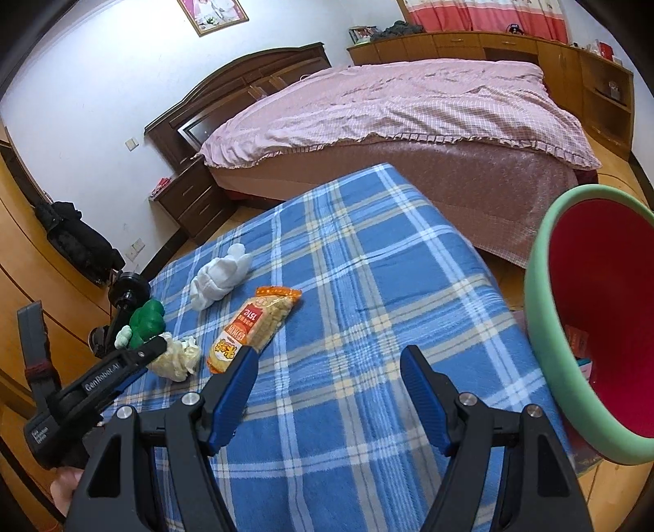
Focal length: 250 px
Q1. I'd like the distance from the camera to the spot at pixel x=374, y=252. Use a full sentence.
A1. From where the picture was taken, the spot at pixel x=374, y=252 is about 224mm away.

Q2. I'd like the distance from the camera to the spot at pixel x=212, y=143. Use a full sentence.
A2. From where the picture was taken, the spot at pixel x=212, y=143 is about 1381mm away.

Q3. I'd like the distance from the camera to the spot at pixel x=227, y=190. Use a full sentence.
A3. From where the picture was taken, the spot at pixel x=227, y=190 is about 1553mm away.

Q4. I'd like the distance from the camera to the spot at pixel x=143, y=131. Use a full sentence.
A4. From where the picture was taken, the spot at pixel x=143, y=131 is about 1232mm away.

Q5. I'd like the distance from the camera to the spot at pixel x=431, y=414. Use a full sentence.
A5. From where the picture was taken, the spot at pixel x=431, y=414 is about 76mm away.

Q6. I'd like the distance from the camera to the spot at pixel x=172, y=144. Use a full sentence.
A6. From where the picture was taken, the spot at pixel x=172, y=144 is about 1440mm away.

